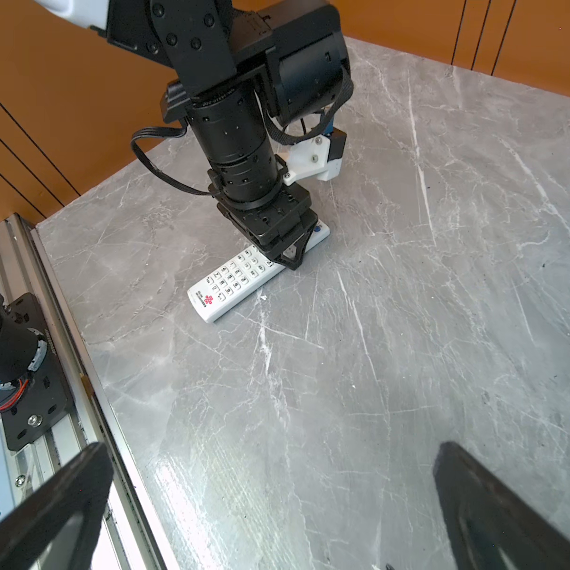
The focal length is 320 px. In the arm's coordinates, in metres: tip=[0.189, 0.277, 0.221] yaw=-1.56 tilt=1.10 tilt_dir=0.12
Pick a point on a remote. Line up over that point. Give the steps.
Remote: pixel (238, 278)
Going straight down, the gripper lands at: (326, 497)
Offset right in the picture: about -0.081 m
Offset up in the picture: about 0.203 m
Picture right, in the arm's axes = (cos(yaw), sin(yaw)) = (cos(-1.56), sin(-1.56)) = (0.011, -1.000)
Picture up, in the arm's axes = (-sin(yaw), cos(yaw)) = (1.000, 0.011)
Move = offset right * picture right + offset up * picture up = -0.081 * (0.011, -1.000) + 0.203 * (1.000, 0.011) = (0.202, 0.083) m
Target = tip + move = (0.189, 0.277) + (0.202, 0.083) = (0.391, 0.360) m
Length of the move = sqrt(0.202^2 + 0.083^2) = 0.218 m
Lined up already (within 0.02 m)? 0.218 >= 0.02, so no
